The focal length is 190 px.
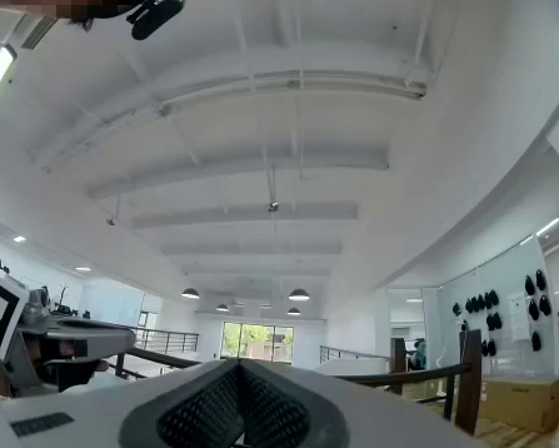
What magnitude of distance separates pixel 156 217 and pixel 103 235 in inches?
64.86

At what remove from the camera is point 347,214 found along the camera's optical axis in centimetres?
397.9

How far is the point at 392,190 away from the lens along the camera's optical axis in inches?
103.22

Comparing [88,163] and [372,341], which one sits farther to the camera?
[372,341]

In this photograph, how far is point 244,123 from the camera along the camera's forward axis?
2351 millimetres

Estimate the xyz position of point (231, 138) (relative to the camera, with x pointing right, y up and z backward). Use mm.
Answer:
(-617, 1202, -2529)

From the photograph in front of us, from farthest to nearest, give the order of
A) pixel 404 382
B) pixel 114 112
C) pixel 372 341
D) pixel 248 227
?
pixel 248 227
pixel 372 341
pixel 114 112
pixel 404 382

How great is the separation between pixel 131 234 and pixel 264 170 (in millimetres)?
4233

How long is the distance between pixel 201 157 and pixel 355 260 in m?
3.570

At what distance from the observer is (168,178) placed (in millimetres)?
2820

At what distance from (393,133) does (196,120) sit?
100.88 inches

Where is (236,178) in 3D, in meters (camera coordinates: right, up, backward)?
(-0.705, 0.794, -3.204)

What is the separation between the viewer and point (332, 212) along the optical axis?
13.114 ft

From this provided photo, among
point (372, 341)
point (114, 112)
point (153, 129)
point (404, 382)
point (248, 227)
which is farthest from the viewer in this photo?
point (248, 227)

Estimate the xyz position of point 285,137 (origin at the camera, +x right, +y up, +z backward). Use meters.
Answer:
(0.107, 1.183, -2.572)

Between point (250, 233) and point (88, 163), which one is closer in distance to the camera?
point (88, 163)

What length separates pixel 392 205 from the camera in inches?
103.57

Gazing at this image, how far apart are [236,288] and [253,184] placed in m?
3.728

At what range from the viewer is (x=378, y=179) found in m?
3.041

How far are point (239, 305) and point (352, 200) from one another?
4.494m

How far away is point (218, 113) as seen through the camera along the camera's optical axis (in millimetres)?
2188

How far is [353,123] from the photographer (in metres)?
2.366
